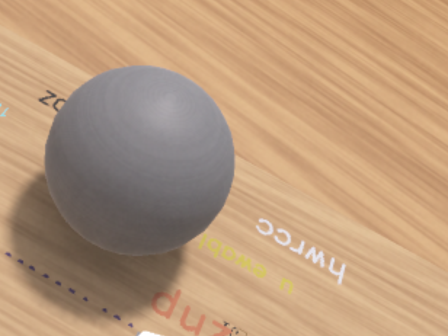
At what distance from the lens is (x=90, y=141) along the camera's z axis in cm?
20.7

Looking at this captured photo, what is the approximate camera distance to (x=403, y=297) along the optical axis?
29.5cm

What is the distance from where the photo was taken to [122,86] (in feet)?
0.702

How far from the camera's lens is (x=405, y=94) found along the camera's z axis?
38.5 cm

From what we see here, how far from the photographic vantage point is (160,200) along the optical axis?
209 millimetres

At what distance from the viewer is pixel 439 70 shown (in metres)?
0.414
